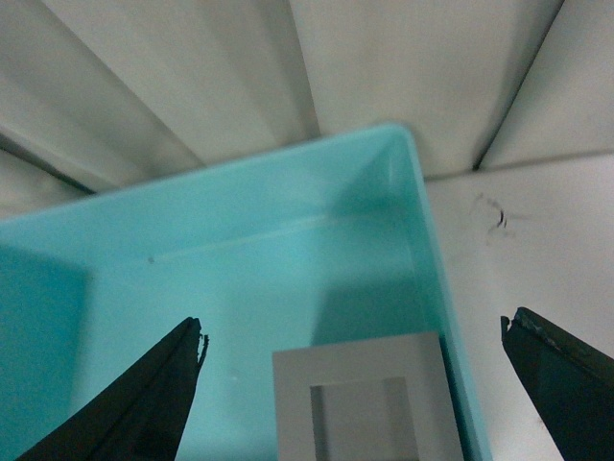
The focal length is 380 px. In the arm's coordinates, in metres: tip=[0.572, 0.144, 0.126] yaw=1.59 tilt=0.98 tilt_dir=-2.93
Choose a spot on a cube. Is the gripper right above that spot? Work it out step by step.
Cube: pixel (361, 402)
Going straight down, the gripper lands at: (379, 364)
Gap right in the image ≈ -0.011 m
Gap up in the image ≈ -0.019 m
Image right, in the arm's axes = (cos(yaw), sin(yaw)) = (cos(1.59), sin(1.59)) = (-0.019, 1.000)
Image up, in the arm's axes = (-sin(yaw), cos(yaw)) = (-1.000, -0.019)
Move = gap right · image right + gap up · image up = -0.011 · (-0.019, 1.000) + (-0.019) · (-1.000, -0.019) = (0.019, -0.011) m
New position = tip + move = (0.572, 0.144) + (0.019, -0.011) = (0.591, 0.133) m
Length of the move = √(0.019² + (-0.011)²) = 0.022 m
Lined up (within 0.02 m)? 0.022 ≥ 0.02, so no
